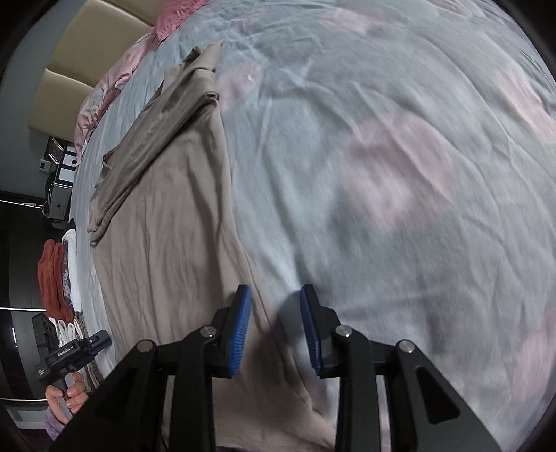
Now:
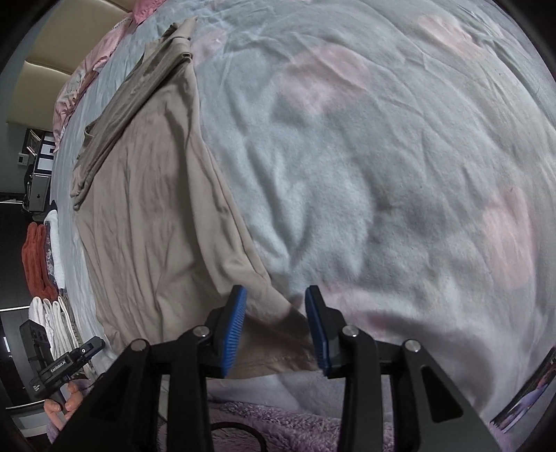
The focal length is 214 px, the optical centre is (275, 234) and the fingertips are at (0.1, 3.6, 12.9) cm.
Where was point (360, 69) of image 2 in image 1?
[444, 162]
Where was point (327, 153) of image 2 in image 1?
[394, 291]
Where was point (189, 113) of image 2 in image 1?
[218, 188]
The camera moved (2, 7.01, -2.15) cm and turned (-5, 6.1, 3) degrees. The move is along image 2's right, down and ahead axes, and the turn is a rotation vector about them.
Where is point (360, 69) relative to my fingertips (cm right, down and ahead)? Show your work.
Same point in image 1: (444, 162)
Lens distortion: too large to triangulate
Depth: about 11.3 cm
Right of the camera: about 6.3 cm
Down from the camera: about -12.2 cm
From the fingertips = (right, down, depth) - fingertips = (6.3, -12.2, 11.3) - (0.1, 3.6, 12.9) = (6.2, -15.8, -1.6) cm
Between the fingers? no
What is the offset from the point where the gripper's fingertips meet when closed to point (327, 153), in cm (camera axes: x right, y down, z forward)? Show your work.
Same point in image 1: (394, 291)
Lens distortion: too large to triangulate
Depth: about 12.7 cm
Right of the camera: about 3.3 cm
Down from the camera: about -5.2 cm
From the fingertips = (right, down, depth) - fingertips = (3.3, -5.2, 12.7) - (0.1, 3.6, 12.9) = (3.2, -8.8, -0.2) cm
Between the fingers? no
